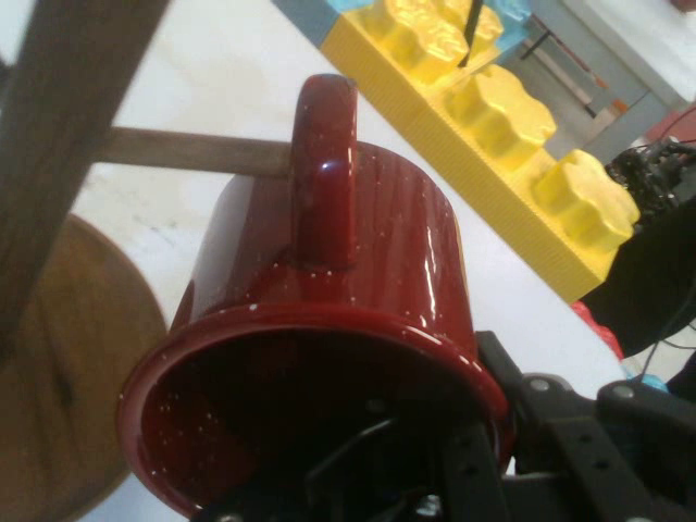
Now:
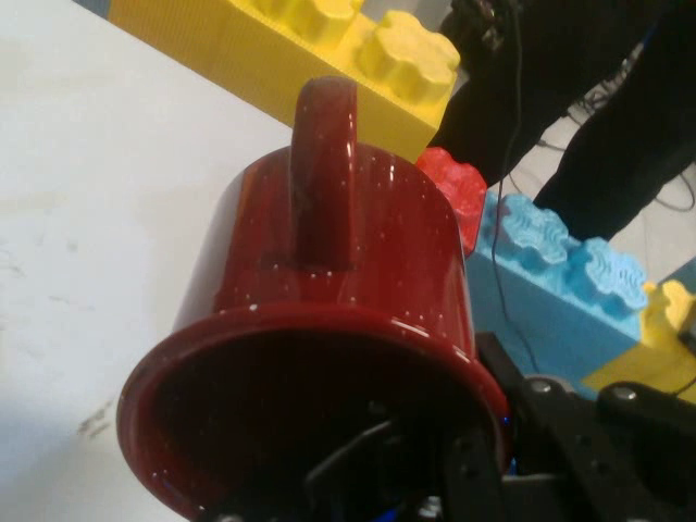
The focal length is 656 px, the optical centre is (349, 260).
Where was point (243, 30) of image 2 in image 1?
[427, 129]
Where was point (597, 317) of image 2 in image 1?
out of view
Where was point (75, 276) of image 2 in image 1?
hidden
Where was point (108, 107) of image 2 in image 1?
hidden
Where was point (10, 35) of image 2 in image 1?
[250, 53]
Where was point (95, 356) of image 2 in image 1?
hidden
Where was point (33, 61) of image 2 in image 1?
[267, 85]
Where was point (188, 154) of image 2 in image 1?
hidden
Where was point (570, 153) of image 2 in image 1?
out of view
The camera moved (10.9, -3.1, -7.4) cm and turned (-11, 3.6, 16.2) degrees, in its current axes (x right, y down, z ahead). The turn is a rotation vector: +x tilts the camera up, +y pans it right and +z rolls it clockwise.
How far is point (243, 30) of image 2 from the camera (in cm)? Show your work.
In image 1: (427, 129)
Lens distortion: small
With the camera's turn undone = (427, 129) rotated by (11, -3.6, -16.2) degrees = (329, -19)
Shift in x = 329 - 243 = 86 px
Pixels from centre = 329 - 349 = -20 px
Depth = (focal length * move right - pixels from centre * move ahead) / shift = (656 * 10.9 - (-20) * (-7.4)) / 86 = (7150.4 - 148) / 86 = 7002.4 / 86 = 81.4 cm
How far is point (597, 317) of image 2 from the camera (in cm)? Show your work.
In image 1: out of view, so can't triangulate
Estimated depth: about 100.1 cm
